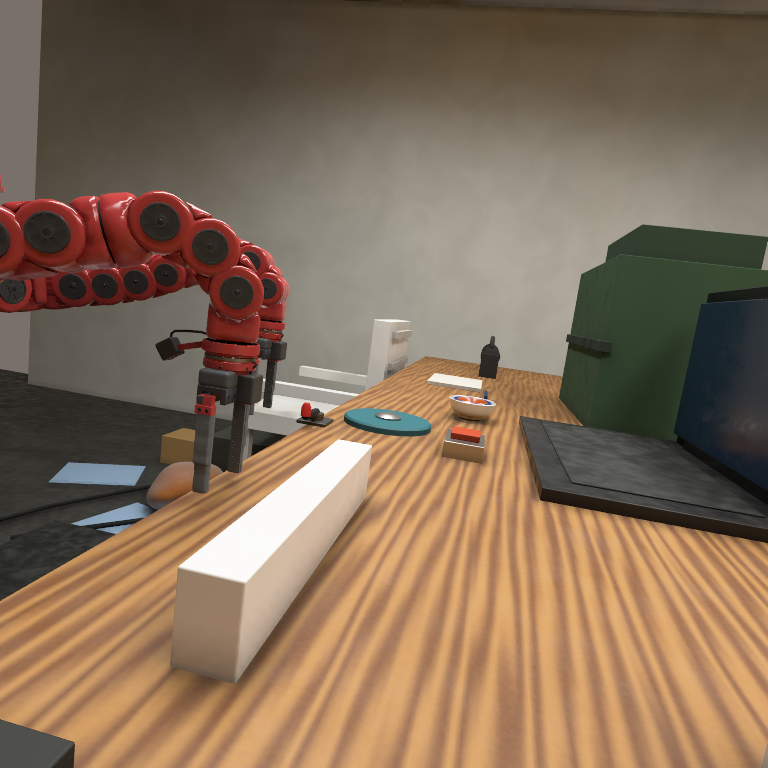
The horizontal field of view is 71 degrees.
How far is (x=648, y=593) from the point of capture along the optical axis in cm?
58.3

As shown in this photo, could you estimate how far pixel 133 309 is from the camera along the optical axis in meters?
4.283

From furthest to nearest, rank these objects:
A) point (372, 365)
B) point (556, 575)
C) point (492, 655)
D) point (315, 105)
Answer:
point (315, 105)
point (372, 365)
point (556, 575)
point (492, 655)

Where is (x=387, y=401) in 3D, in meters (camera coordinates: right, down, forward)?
(0.010, 0.050, 1.537)

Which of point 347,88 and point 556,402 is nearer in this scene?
point 556,402

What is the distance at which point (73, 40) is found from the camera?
4.115m

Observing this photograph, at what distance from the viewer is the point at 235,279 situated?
24.86 inches

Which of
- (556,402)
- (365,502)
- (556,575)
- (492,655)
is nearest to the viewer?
(492,655)

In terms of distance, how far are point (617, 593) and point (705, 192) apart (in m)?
3.657

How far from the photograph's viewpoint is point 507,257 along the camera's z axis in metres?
3.700

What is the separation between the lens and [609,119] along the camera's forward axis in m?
3.481

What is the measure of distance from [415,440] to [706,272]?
0.903 metres

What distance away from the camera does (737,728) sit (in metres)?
0.392

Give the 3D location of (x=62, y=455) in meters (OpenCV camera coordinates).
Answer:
(-1.766, 0.393, 2.977)

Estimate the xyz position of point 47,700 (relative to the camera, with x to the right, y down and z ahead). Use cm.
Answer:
(-20.8, 19.6, 33.5)

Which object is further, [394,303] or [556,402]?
[394,303]

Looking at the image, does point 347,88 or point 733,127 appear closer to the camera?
point 733,127

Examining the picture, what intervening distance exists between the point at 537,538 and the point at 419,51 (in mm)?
3835

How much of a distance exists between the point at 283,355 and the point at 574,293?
9.893 feet

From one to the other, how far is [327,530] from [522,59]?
3.863 m

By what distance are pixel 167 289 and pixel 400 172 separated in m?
3.074

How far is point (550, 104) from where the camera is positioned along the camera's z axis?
3537mm

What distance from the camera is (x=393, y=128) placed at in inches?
147.38
